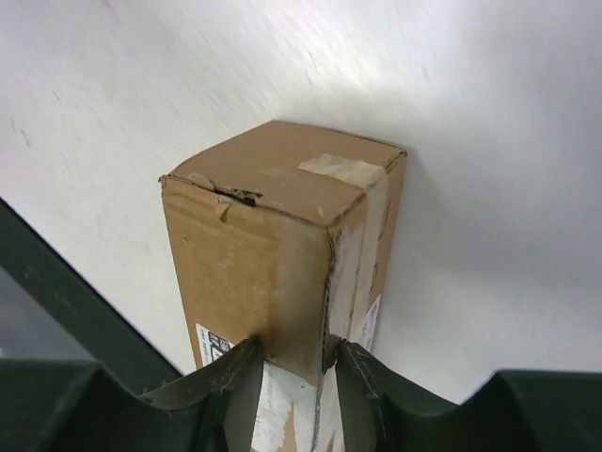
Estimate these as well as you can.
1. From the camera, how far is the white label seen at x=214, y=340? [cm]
14.8 centimetres
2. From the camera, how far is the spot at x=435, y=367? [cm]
22.1 centimetres
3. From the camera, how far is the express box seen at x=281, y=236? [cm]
10.3 centimetres
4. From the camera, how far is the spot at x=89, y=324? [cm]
45.3 centimetres
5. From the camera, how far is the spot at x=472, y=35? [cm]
12.3 centimetres
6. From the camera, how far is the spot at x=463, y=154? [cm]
14.6 centimetres
